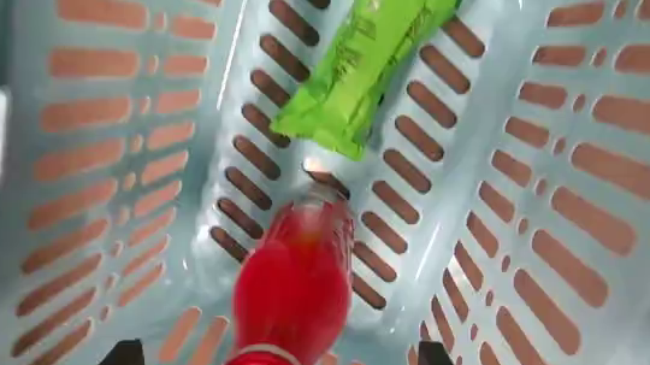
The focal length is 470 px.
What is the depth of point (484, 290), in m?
0.23
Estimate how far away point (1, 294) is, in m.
0.16
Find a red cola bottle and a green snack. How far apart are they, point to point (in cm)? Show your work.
Red cola bottle: at (283, 313), depth ≈ 17.2 cm
Green snack: at (371, 42), depth ≈ 23.4 cm
Difference in the image plane ≈ 12.6 cm
Depth difference = 23.4 − 17.2 = 6.2 cm
Total distance = √(difference in the image plane² + depth difference²) = √(12.6² + 6.2²) = 14.0 cm
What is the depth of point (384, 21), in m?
0.23
